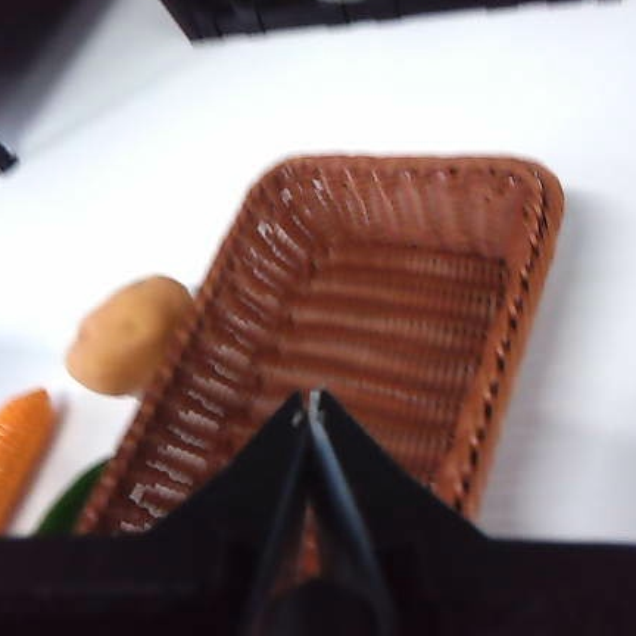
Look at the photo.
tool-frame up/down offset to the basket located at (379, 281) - Down by 78 millimetres
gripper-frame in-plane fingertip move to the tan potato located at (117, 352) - Left by 114 millimetres, then down by 110 millimetres
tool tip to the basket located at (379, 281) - 285 millimetres
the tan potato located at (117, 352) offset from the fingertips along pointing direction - 237 millimetres
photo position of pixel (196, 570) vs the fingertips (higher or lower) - Lower
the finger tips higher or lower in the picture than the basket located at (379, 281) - Lower
